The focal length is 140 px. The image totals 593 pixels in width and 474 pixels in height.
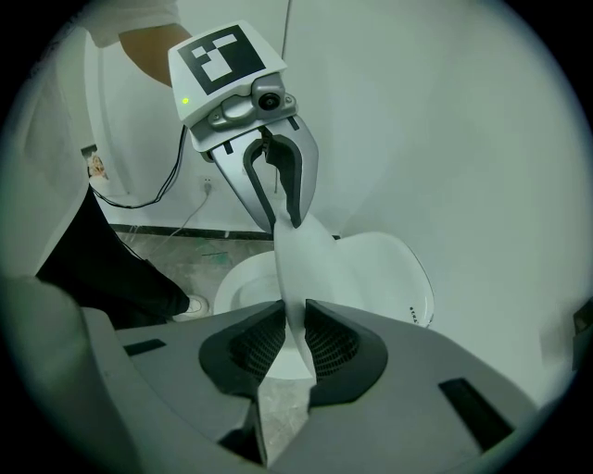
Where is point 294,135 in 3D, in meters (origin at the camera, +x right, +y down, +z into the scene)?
(-0.003, -0.096, 0.120)

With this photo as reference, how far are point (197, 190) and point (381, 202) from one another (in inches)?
39.22

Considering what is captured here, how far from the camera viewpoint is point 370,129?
0.497 m

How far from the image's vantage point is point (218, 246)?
82.3 centimetres

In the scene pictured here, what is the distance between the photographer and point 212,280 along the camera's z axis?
697 mm

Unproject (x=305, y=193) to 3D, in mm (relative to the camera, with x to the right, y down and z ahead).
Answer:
(8, -41, 138)

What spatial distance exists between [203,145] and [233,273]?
1.116 ft

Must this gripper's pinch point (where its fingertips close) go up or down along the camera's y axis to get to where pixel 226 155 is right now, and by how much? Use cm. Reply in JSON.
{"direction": "up", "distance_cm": 12.4}

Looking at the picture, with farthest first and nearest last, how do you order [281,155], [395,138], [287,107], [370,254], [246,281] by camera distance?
[395,138], [370,254], [246,281], [281,155], [287,107]

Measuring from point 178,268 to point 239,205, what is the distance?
1.716ft

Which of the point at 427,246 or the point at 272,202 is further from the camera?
the point at 272,202

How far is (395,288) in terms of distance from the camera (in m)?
0.349

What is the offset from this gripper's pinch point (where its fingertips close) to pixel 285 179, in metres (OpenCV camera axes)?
(-0.006, -0.116, 0.048)

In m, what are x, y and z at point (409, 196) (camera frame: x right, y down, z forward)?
(0.567, -0.189, 0.586)

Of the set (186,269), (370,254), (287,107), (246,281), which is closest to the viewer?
(287,107)

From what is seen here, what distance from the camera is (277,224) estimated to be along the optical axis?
5.41 inches

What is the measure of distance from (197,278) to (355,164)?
1044 mm

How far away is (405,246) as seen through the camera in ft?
1.187

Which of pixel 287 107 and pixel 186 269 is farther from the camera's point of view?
pixel 186 269

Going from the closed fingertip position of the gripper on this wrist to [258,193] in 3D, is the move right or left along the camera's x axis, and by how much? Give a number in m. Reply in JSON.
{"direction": "left", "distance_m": 0.029}

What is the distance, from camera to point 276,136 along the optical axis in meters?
0.118

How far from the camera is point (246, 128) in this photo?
105 mm

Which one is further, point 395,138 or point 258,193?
point 395,138

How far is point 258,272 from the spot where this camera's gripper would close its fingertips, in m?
0.311

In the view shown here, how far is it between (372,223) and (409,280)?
54.7 centimetres

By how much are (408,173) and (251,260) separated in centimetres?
82.9

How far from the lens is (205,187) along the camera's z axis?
0.587 m
